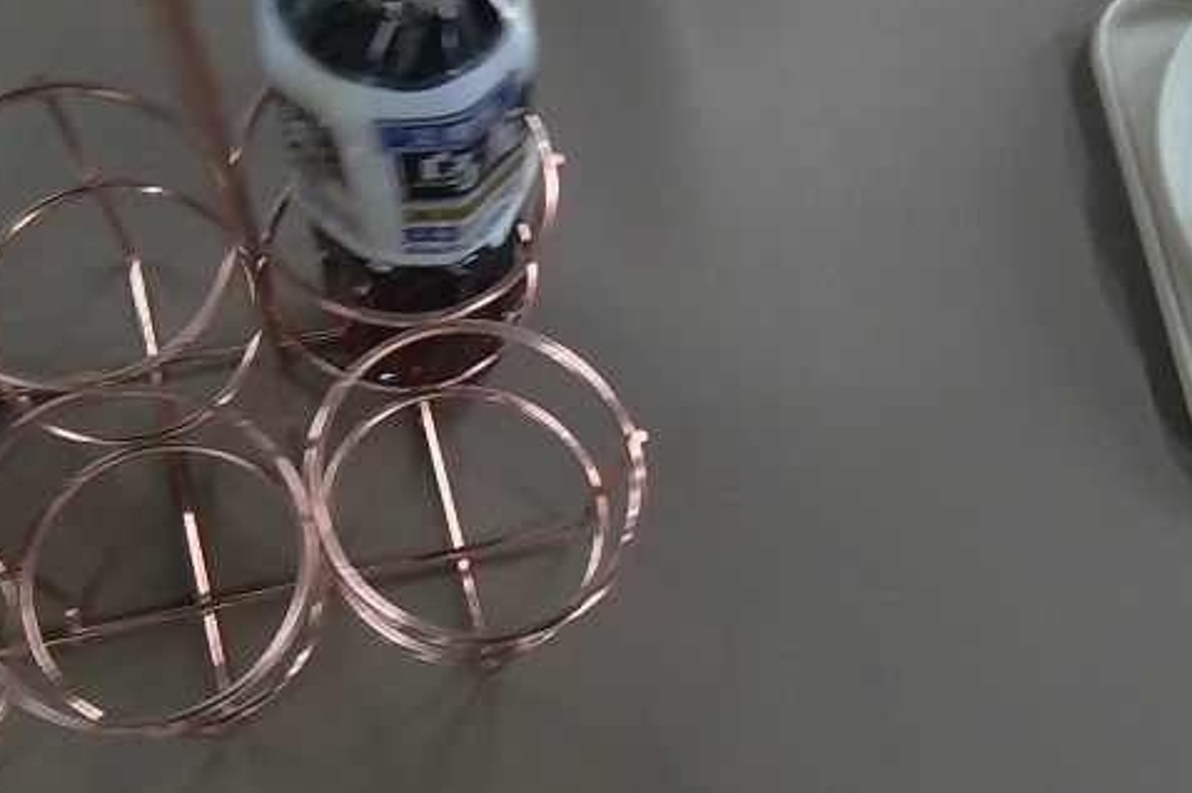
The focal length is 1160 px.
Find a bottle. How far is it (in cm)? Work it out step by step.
Pixel: (395, 23)
Opposite edges: (274, 92), (528, 87)
Span in the image = √((528 - 274)² + (92 - 87)²) = 254 px
Physical span ≈ 6.3 cm
Distance = focal length · physical span / span in the image = 1160 · 6.3 / 254 = 28.8 cm
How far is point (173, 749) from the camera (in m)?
0.376
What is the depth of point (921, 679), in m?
0.408
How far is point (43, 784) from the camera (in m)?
0.369
